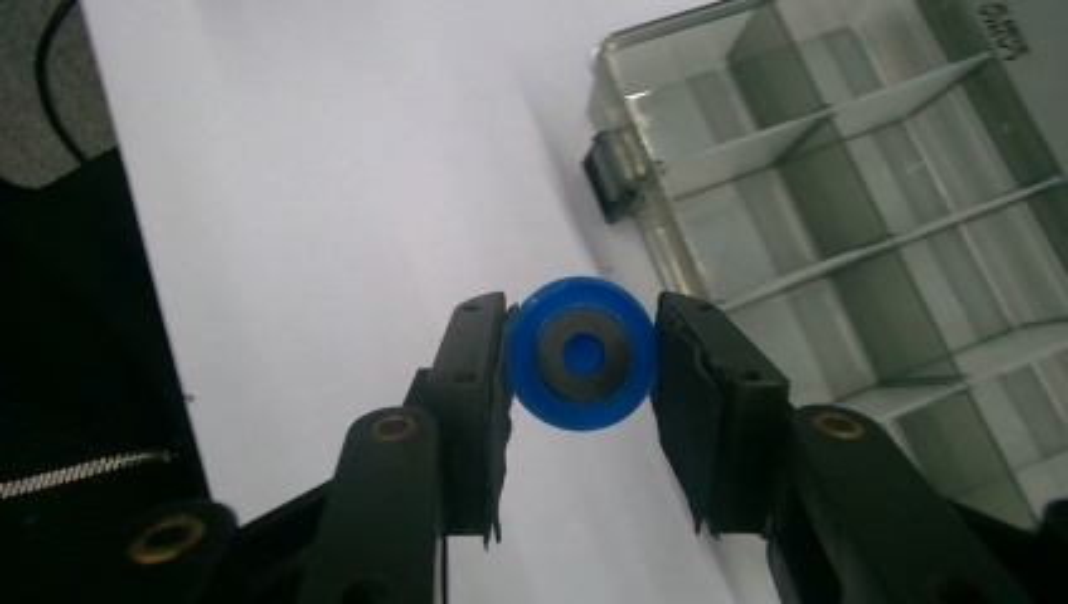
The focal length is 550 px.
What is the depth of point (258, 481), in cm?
19.0
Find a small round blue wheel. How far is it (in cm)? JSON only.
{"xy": [580, 346], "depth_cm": 9.4}
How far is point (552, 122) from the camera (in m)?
0.221
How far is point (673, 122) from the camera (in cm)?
22.2
